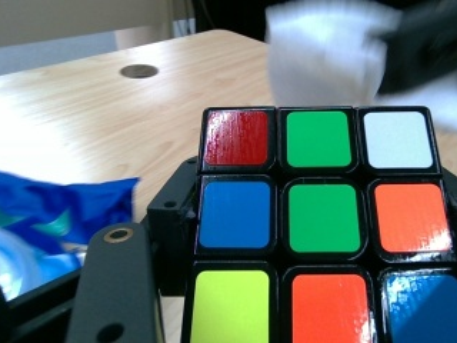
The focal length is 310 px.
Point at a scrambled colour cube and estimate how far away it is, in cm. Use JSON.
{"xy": [316, 229], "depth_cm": 7.5}
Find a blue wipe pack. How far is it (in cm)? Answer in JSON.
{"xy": [37, 215], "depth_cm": 18.8}
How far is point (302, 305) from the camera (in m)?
0.07
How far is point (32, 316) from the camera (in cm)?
6.2
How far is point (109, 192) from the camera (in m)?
0.19
